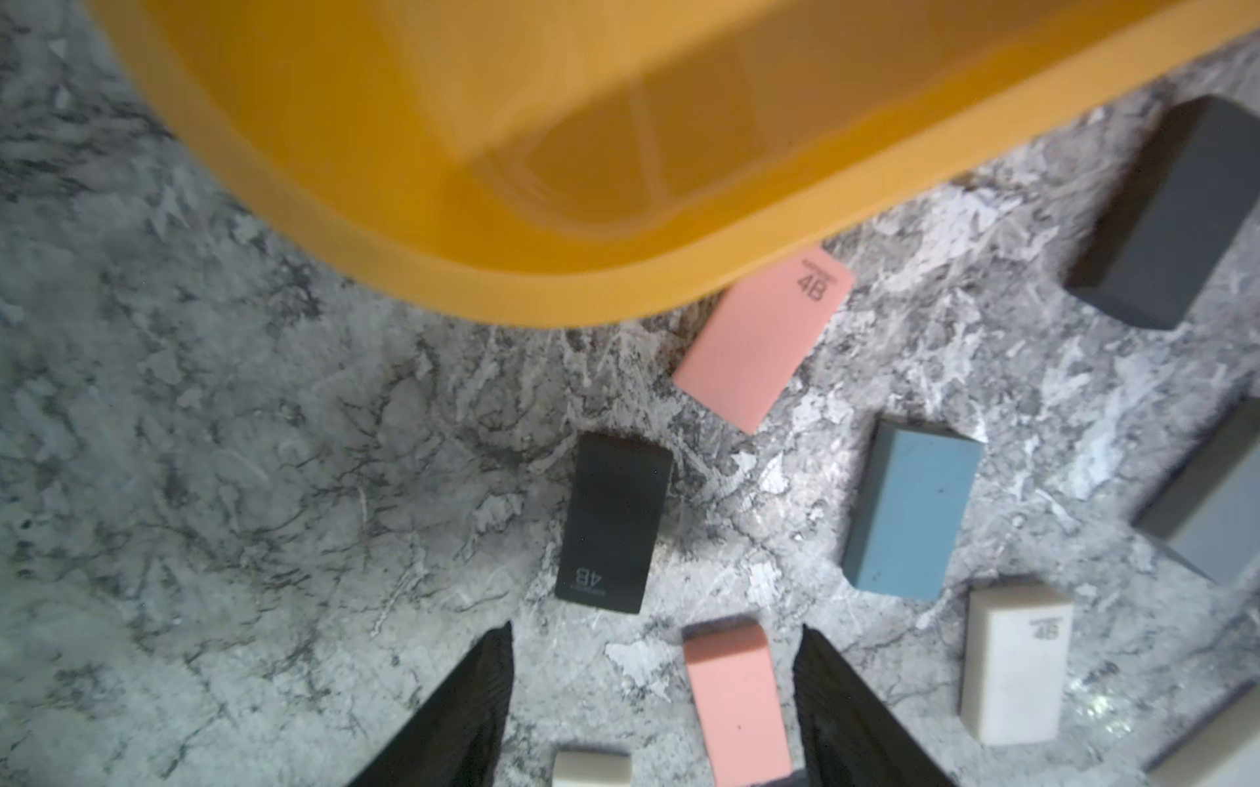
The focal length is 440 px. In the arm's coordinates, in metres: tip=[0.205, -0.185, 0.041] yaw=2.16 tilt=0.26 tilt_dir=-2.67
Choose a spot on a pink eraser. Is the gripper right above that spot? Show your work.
Pink eraser: pixel (737, 703)
Going straight down, the gripper lands at: (641, 578)
Gap right in the picture ≈ 0.028 m
Gap up in the picture ≈ -0.038 m
Picture right, in the arm's axes = (cos(yaw), sin(yaw)) = (cos(2.16), sin(2.16)) = (-0.556, 0.831)
Picture up, in the arm's axes = (-sin(yaw), cos(yaw)) = (-0.831, -0.556)
Move = gap right · picture right + gap up · picture up = 0.028 · (-0.556, 0.831) + (-0.038) · (-0.831, -0.556) = (0.016, 0.044) m
New position = tip + move = (0.205, -0.185) + (0.016, 0.044) = (0.221, -0.141) m
Distance to move = √(0.016² + 0.044²) = 0.047 m
Lined up (within 0.02 m)? 0.047 ≥ 0.02, so no
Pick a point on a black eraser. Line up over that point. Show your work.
Black eraser: pixel (614, 522)
Going straight down, the gripper lands at: (641, 578)
Gap right in the picture ≈ -0.007 m
Gap up in the picture ≈ 0.016 m
Picture right, in the arm's axes = (cos(yaw), sin(yaw)) = (cos(2.16), sin(2.16)) = (-0.556, 0.831)
Picture up, in the arm's axes = (-sin(yaw), cos(yaw)) = (-0.831, -0.556)
Move = gap right · picture right + gap up · picture up = -0.007 · (-0.556, 0.831) + 0.016 · (-0.831, -0.556) = (-0.009, -0.015) m
New position = tip + move = (0.205, -0.185) + (-0.009, -0.015) = (0.196, -0.200) m
Distance to move = √((-0.009)² + (-0.015)²) = 0.017 m
Lined up to begin with (within 0.02 m)? 0.017 < 0.02, so yes
